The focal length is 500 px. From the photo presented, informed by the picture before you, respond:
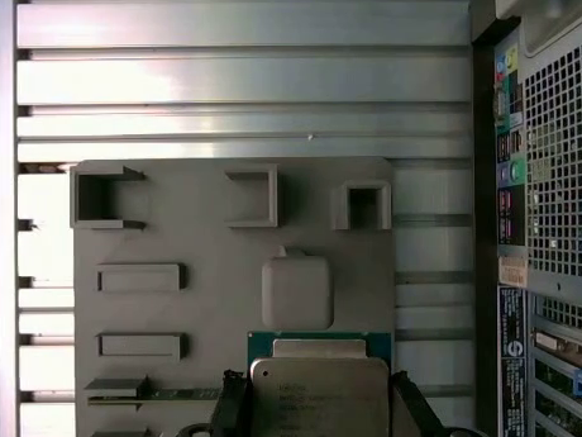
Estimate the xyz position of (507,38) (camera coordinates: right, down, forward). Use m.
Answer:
(0.135, -0.112, 0.311)

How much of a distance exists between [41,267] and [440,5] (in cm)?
33.2

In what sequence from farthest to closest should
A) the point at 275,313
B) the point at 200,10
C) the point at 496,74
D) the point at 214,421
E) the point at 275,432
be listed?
the point at 200,10, the point at 496,74, the point at 275,313, the point at 275,432, the point at 214,421

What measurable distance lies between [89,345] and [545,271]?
0.945 ft

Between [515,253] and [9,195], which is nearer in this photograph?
[515,253]

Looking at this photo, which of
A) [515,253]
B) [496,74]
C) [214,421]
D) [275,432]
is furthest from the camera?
[496,74]

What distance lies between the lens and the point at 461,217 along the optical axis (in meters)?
0.347

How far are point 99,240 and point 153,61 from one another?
0.421 feet

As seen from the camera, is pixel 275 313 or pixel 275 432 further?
pixel 275 313

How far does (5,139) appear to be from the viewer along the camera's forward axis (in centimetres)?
34.7

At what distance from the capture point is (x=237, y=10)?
349 millimetres

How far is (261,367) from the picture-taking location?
152 mm

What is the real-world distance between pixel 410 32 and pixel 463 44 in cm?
3.8

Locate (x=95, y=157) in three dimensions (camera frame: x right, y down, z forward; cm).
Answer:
(-13.5, -4.2, 34.7)

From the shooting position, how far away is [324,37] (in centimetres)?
34.8

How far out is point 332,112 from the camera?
0.348 m

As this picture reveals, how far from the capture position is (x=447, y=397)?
344 mm

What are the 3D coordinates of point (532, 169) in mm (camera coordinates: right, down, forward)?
(137, -28, 284)

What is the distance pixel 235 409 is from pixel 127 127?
0.264m

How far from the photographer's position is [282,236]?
0.339 metres

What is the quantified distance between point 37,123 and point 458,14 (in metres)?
0.302

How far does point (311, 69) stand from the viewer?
0.348 metres

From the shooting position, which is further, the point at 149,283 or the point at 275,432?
the point at 149,283
